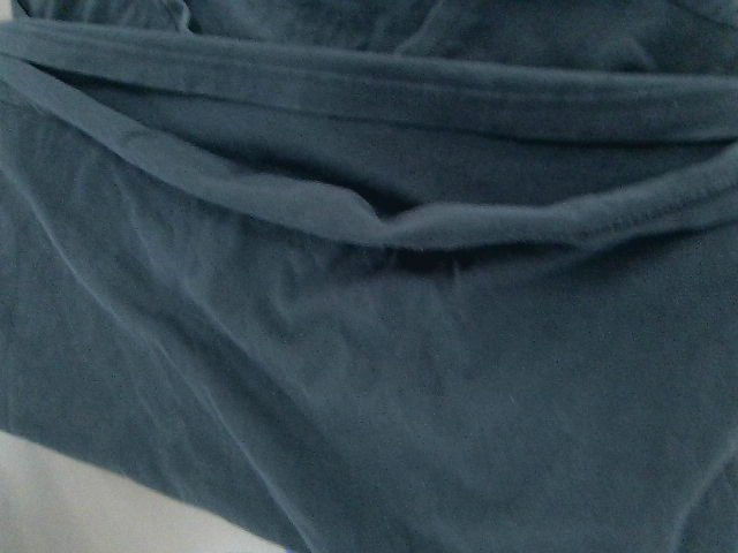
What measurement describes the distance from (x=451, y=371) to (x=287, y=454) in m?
0.11

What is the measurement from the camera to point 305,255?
31.7 centimetres

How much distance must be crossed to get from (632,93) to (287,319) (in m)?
0.22

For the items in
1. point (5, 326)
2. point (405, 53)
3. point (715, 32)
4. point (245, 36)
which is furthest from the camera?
point (5, 326)

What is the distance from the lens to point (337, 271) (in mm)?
311

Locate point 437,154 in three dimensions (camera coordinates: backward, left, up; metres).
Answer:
(-0.289, -0.036, 0.065)

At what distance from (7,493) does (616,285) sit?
19.10 inches

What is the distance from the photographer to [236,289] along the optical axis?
332 mm

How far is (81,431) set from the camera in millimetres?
392

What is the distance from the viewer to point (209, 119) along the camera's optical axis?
1.062 ft

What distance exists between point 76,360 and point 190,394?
0.336 feet

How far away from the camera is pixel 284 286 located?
1.056 ft

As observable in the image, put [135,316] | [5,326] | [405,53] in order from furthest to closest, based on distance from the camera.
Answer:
[5,326], [135,316], [405,53]

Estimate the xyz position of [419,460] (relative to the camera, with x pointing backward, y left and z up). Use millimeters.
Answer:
(-300, -27, -104)

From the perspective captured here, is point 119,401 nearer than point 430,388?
No

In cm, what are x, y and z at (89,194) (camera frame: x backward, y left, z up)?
(-35.7, 18.8, 5.4)

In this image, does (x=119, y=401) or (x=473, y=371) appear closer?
(x=473, y=371)

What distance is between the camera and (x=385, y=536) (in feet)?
1.01

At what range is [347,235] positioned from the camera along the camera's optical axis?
29.7 cm

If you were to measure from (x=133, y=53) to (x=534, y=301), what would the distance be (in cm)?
28.0

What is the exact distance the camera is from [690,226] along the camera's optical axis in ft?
0.81

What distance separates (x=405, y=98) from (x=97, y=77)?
0.681 feet

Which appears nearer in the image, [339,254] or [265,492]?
[339,254]
